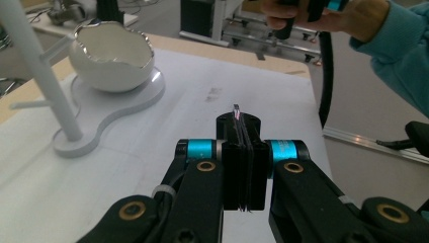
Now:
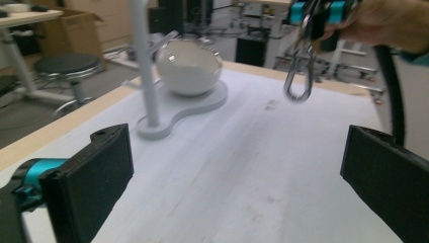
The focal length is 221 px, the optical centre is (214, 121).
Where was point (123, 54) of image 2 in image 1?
[45, 17]
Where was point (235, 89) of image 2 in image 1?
[174, 76]
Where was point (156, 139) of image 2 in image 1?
[79, 155]
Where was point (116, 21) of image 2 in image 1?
out of view
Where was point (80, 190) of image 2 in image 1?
on the gripper
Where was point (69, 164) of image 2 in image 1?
on the gripper
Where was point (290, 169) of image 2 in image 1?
hidden
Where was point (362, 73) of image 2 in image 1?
[305, 35]
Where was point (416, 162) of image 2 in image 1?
on the gripper
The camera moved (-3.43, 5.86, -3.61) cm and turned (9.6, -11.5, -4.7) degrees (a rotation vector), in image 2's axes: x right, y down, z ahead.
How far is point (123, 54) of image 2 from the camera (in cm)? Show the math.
Match in image 1: (45, 17)
Lens distortion: small
Corrected for the turn = (45, 17) rotated by (-9.6, 11.5, 4.7) degrees = (120, 59)
Parallax in y = 59 − 54 = 5 px, too small to triangulate
Depth by eye ≈ 254.9 cm
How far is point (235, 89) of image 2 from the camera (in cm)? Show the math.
Match in image 1: (174, 76)
Lens distortion: small
Corrected for the turn = (174, 76) rotated by (-9.6, 11.5, 4.7) degrees = (221, 113)
Parallax in y = 113 − 89 = 24 px
Pixels from centre = 113 − 121 = -8 px
Depth = (focal length × move down − pixels from centre × move ahead) / parallax = (221 × 5.86 − (-8) × (-3.61)) / 24 = (1295.06 − 28.88) / 24 = 1266.18 / 24 = 52.8 cm
